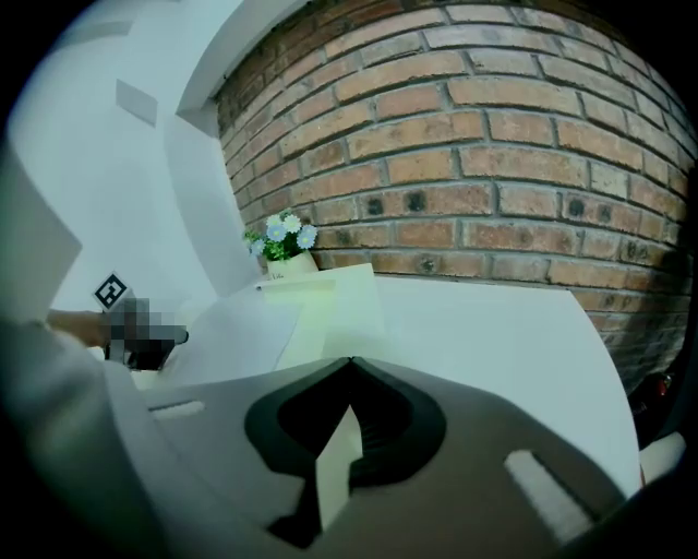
| the spot at pixel <408, 175> depth | 24.3 cm. |
| depth reading for the spot at pixel <272, 229> | 29.2 cm. |
| the spot at pixel <414, 146> range from camera | 21.5 cm. |
| nearer to lens (the spot at pixel <365, 188> / the spot at pixel <257, 305>) | The spot at pixel <365, 188>. |
| estimated 3D distance, the spot at pixel <272, 229> to the spot at pixel <257, 305> | 18.1 cm. |
